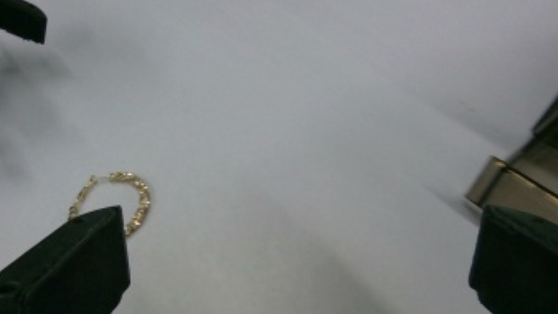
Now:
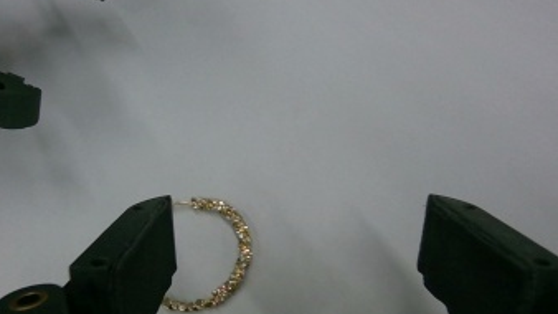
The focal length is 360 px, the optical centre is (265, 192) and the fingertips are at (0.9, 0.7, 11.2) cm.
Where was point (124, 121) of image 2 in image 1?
[61, 128]
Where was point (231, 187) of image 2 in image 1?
[140, 165]
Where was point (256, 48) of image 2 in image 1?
[161, 69]
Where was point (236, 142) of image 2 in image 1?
[144, 135]
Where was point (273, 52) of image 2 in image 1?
[173, 71]
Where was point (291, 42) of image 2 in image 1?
[187, 62]
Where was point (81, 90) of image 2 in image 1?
[29, 110]
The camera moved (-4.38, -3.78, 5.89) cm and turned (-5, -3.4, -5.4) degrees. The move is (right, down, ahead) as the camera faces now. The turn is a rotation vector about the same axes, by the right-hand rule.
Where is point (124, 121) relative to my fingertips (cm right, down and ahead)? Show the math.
Match in image 1: (61, 128)
Lens distortion: small
Without the rotation = (61, 128) rotated by (5, 3.4, 5.4) degrees = (93, 80)
Disparity in y = 80 − 121 = -41 px
Pixels from centre = 80 − 192 = -112 px
Depth = (focal length × move down − pixels from centre × move ahead) ÷ disparity = (360 × (-3.78) − (-112) × 5.89) ÷ (-41) = (-1360.8 − (-659.68)) ÷ (-41) = -701.12 ÷ (-41) = 17.1 cm
Right of the camera = (x − centre x) × depth ÷ focal length = (124 − 265) × 17.1 ÷ 360 = -6.7 cm
Down from the camera = (y − centre y) × depth ÷ focal length = (121 − 192) × 17.1 ÷ 360 = -3.4 cm
Offset = (right, down, depth) − fingertips = (-6.7, -3.4, 17.1) − (0.9, 0.7, 11.2) = (-7.6, -4.1, 5.9) cm
Between the fingers? no
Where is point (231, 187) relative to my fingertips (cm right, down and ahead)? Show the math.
Match in image 1: (140, 165)
Lens distortion: small
Without the rotation = (140, 165) rotated by (5, 3.4, 5.4) degrees = (167, 123)
Disparity in x = 167 − 231 = -64 px
Pixels from centre = 167 − 265 = -98 px
Depth = (focal length × move right − pixels from centre × move ahead) ÷ disparity = (360 × (-4.38) − (-98) × 5.89) ÷ (-64) = (-1576.8 − (-577.22)) ÷ (-64) = -999.58 ÷ (-64) = 15.6 cm
Right of the camera = (x − centre x) × depth ÷ focal length = (231 − 265) × 15.6 ÷ 360 = -1.5 cm
Down from the camera = (y − centre y) × depth ÷ focal length = (187 − 192) × 15.6 ÷ 360 = -0.2 cm
Offset = (right, down, depth) − fingertips = (-1.5, -0.2, 15.6) − (0.9, 0.7, 11.2) = (-2.4, -0.9, 4.4) cm
Between the fingers? no
